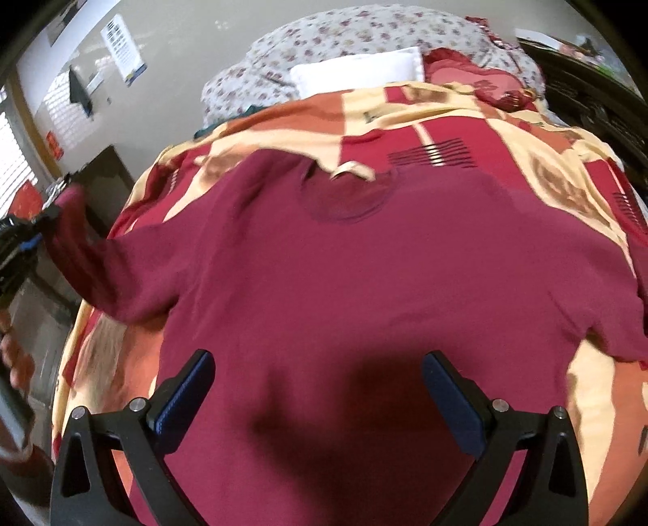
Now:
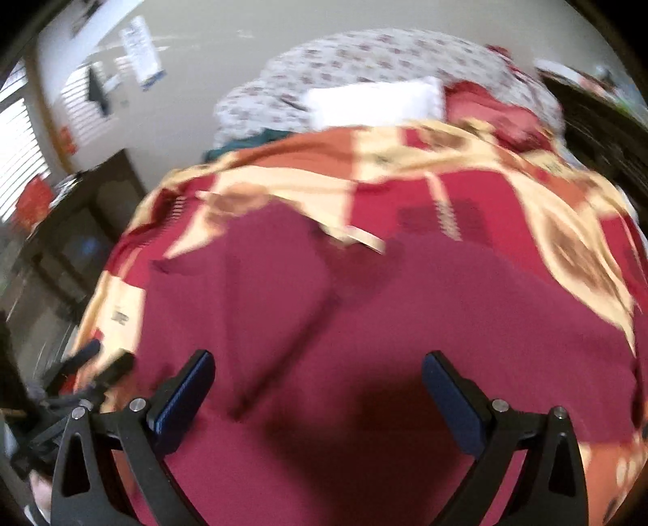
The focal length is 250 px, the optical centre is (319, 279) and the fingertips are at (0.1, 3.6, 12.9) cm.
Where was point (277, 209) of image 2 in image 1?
[273, 150]
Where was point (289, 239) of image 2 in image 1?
[286, 181]
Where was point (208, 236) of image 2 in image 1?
[206, 191]
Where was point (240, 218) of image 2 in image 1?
[238, 166]
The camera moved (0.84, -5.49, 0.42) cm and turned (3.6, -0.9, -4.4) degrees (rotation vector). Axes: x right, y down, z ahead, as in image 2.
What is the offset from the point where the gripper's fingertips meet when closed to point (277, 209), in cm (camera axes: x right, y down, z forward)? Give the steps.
Same point in image 1: (273, 150)
Lens distortion: too large to triangulate
Estimated depth ≈ 24.8 cm
Right of the camera ≈ -4.4 cm
Down from the camera ≈ -7.2 cm
Offset = (right, down, depth) - fingertips = (-4.4, -7.2, 24.8) - (0.1, 3.6, 12.9) = (-4.5, -10.8, 11.9) cm
If I closed now, would that point be between the fingertips? no
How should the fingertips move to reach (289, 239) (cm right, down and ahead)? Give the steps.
Same point in image 1: (286, 181)
Lens distortion: too large to triangulate
Estimated depth ≈ 24.6 cm
Right of the camera = (x - centre x) · depth / focal length = (289 - 319) · 24.6 / 250 = -3.0 cm
Down from the camera = (y - centre y) · depth / focal length = (239 - 279) · 24.6 / 250 = -3.9 cm
Offset = (right, down, depth) - fingertips = (-3.0, -3.9, 24.6) - (0.1, 3.6, 12.9) = (-3.1, -7.5, 11.7) cm
If I closed now, would that point be between the fingertips? no
